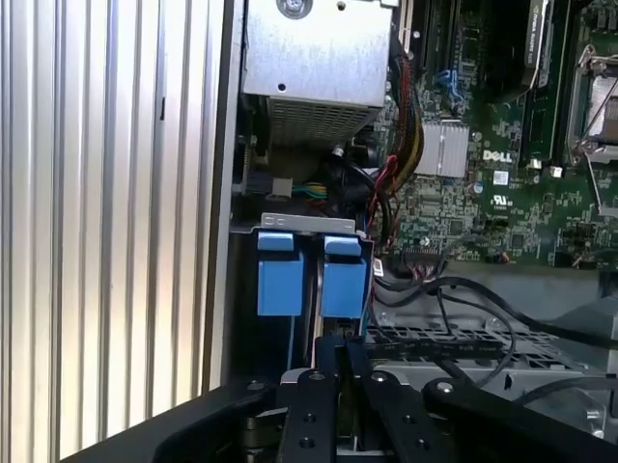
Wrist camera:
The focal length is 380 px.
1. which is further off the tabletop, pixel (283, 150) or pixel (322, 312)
pixel (322, 312)
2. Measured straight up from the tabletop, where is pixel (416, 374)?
95 mm
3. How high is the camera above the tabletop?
329 mm
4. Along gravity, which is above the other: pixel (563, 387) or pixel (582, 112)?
pixel (563, 387)
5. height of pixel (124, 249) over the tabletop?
0 mm
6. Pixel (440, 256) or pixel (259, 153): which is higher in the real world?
pixel (259, 153)
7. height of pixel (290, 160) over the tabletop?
24 mm
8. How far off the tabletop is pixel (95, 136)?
0 mm
